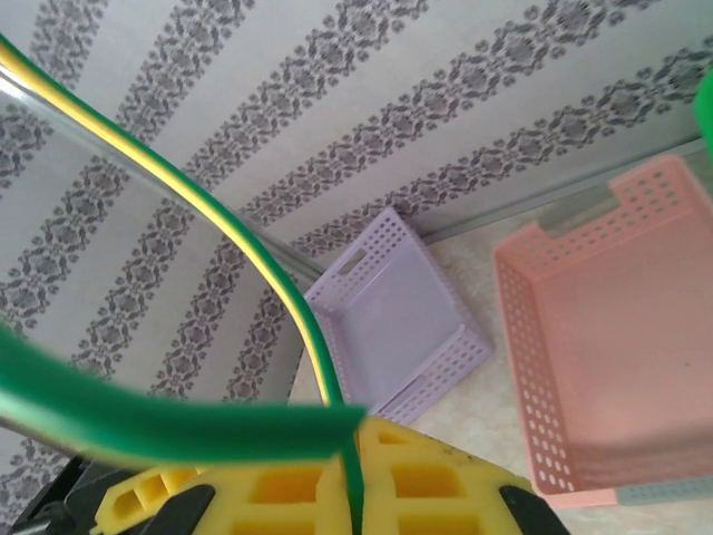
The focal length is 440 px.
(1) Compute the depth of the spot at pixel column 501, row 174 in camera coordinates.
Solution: 649 millimetres
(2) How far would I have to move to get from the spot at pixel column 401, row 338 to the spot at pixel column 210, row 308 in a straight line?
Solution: 397 millimetres
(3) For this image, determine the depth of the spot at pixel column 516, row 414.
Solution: 497 millimetres
